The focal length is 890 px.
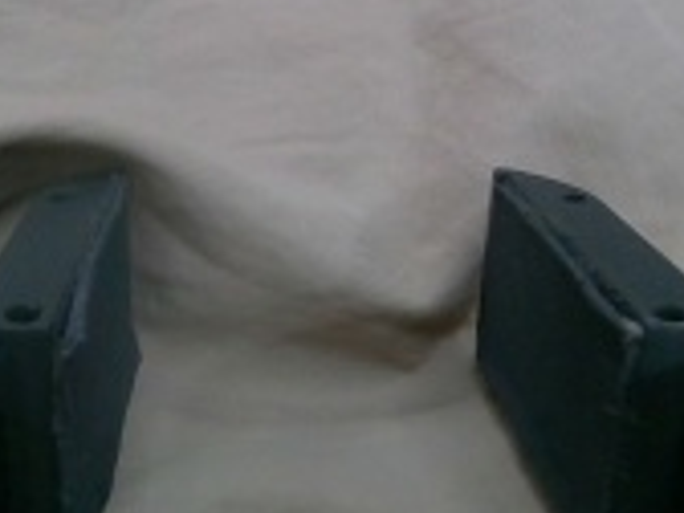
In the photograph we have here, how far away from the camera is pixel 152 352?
93 mm

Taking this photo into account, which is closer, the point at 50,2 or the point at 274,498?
the point at 274,498

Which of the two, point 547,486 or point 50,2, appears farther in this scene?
point 50,2

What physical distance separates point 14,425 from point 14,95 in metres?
0.043

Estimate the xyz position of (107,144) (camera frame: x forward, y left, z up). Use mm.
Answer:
(94, 26, 12)

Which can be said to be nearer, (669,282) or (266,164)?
(669,282)

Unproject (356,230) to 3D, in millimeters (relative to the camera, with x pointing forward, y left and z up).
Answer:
(99, -1, 3)

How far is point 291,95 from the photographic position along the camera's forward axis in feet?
0.358

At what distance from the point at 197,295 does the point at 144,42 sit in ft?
0.118

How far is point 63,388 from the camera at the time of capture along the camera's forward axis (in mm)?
68

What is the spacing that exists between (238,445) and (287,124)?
3.8 centimetres

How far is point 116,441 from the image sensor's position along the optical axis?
0.085 metres

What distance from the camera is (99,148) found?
93mm

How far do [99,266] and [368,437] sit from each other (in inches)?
1.37

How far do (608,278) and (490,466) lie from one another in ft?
0.089

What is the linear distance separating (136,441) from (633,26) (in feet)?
0.323

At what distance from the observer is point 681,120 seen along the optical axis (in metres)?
0.131

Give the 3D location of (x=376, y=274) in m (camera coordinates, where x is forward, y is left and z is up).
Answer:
(0.097, -0.003, -0.002)

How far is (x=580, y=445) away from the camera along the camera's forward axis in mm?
81

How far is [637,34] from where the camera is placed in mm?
138

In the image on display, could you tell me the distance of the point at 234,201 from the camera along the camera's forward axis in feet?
0.312
